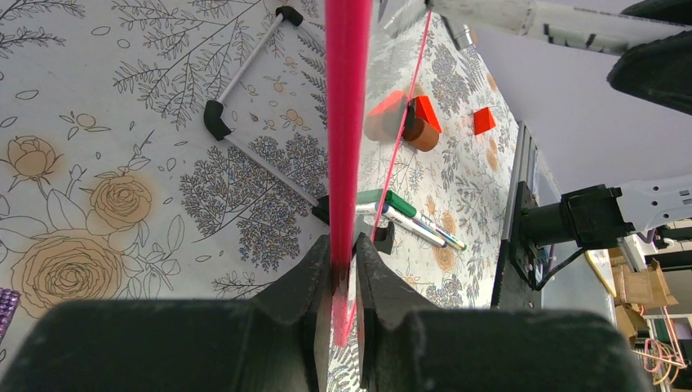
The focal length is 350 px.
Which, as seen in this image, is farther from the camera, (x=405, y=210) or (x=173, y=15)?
(x=405, y=210)

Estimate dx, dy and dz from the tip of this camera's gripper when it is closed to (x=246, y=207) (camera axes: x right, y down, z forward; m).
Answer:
(-0.063, -0.014, 0.077)

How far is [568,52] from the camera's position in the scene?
66.9cm

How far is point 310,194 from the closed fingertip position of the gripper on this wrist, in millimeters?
125

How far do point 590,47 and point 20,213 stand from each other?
0.724 feet

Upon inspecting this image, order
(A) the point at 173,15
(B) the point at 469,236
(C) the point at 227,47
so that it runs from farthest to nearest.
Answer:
(B) the point at 469,236, (C) the point at 227,47, (A) the point at 173,15

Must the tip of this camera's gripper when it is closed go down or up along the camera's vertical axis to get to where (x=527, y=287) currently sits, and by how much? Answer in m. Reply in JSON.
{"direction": "down", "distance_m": 0.112}

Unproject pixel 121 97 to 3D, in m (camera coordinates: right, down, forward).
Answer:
(-0.124, -0.056, 0.190)

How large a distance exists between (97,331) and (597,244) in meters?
0.582

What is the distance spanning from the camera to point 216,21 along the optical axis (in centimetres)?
25.1

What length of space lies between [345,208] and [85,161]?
155 mm

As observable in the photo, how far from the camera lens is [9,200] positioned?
0.146 metres

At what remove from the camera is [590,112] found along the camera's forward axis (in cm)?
72.1

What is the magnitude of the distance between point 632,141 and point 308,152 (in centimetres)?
77.4

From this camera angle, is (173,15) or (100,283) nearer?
(100,283)

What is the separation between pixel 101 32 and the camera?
0.191 meters

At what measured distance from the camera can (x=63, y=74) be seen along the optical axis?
0.566ft

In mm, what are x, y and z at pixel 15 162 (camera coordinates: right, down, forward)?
(-145, -16, 151)

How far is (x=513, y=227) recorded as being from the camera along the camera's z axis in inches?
21.28

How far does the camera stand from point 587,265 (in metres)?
0.841

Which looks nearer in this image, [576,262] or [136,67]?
[136,67]

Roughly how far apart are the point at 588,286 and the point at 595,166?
0.905 ft

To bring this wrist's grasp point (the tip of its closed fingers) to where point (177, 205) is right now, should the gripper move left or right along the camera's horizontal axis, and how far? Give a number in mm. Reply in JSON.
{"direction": "left", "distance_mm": 93}

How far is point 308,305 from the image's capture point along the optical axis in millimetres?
79

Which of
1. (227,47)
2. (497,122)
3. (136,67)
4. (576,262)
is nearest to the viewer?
(136,67)

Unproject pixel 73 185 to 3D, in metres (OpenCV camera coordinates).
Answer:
(-0.129, -0.007, 0.163)

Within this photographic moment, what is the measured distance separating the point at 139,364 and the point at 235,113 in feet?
0.757
